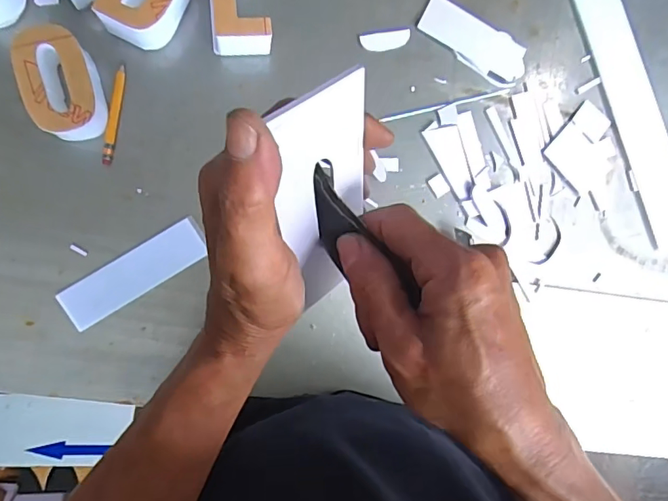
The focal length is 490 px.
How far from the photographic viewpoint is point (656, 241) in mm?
528

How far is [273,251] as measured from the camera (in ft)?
0.67

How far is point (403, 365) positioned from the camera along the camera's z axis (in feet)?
0.70

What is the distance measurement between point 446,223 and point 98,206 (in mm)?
327

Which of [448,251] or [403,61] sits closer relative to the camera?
[448,251]

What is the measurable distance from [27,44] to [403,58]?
0.33 meters

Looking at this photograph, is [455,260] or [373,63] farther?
[373,63]

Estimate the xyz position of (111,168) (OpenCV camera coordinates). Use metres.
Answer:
(-0.199, -0.074, 0.440)

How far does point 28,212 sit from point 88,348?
129mm

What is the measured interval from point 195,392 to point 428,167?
33.0cm

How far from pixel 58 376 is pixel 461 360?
1.237ft

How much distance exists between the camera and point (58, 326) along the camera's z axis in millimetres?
431

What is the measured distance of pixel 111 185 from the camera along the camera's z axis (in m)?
0.44

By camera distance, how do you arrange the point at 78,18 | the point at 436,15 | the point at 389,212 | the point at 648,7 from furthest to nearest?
the point at 648,7 → the point at 436,15 → the point at 78,18 → the point at 389,212

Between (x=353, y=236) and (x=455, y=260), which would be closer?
(x=455, y=260)

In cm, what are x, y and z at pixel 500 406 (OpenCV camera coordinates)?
(6.9, 6.5, 20.4)

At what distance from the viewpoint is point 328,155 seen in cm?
22.3

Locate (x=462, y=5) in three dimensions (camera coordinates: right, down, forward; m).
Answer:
(0.128, -0.243, 0.488)

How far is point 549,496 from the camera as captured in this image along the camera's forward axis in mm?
208

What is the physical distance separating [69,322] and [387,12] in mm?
414

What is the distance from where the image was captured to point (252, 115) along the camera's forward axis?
0.17m

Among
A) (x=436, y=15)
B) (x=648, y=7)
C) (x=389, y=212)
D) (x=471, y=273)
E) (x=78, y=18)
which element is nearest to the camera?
(x=471, y=273)

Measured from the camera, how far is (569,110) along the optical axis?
506mm
